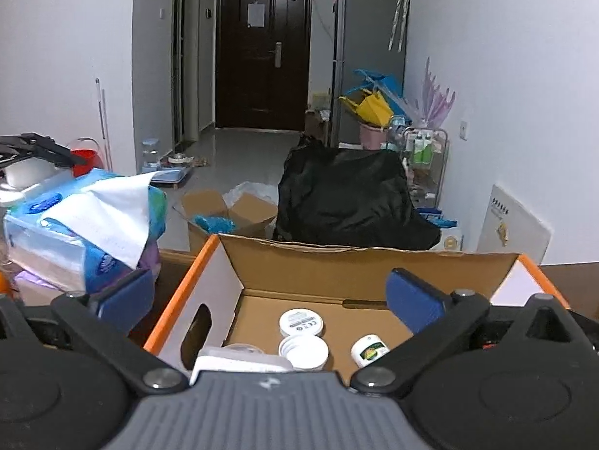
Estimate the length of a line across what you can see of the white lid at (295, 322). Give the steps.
Real span: about 4.0 cm
Opposite edges: (279, 323), (323, 321)
Apparent span = sqrt((323 - 279)^2 + (323 - 321)^2) = 44 px
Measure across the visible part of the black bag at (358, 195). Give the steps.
Real span: about 49.6 cm
Opposite edges: (278, 188), (410, 200)
Apparent span = sqrt((410 - 278)^2 + (200 - 188)^2) = 133 px
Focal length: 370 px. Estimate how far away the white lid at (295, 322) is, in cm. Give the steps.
Distance = focal length * real span / apparent span = 370 * 4.0 / 44 = 33.6 cm
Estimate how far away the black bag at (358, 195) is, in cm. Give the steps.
Distance = focal length * real span / apparent span = 370 * 49.6 / 133 = 138.0 cm
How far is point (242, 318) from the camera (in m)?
0.336
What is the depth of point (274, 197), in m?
2.071
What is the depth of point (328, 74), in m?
4.341
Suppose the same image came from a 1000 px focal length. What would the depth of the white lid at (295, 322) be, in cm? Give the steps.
Distance = focal length * real span / apparent span = 1000 * 4.0 / 44 = 90.9 cm
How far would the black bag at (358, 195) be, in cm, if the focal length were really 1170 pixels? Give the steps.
Distance = focal length * real span / apparent span = 1170 * 49.6 / 133 = 436.3 cm
